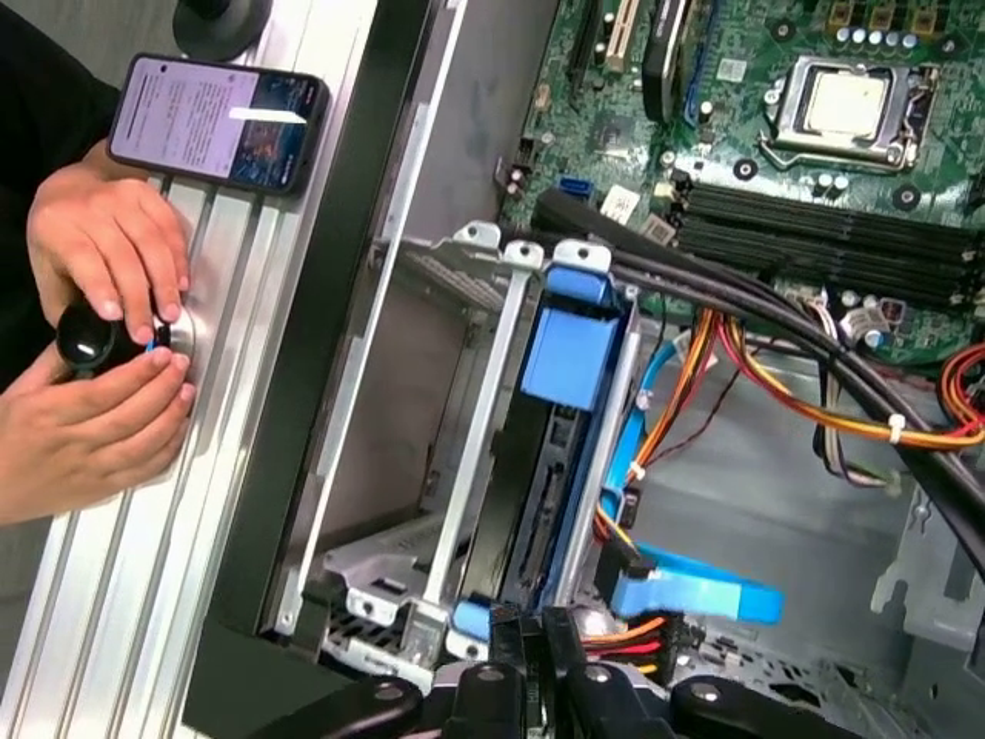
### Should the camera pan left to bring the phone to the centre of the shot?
yes

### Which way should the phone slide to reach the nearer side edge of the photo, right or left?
left

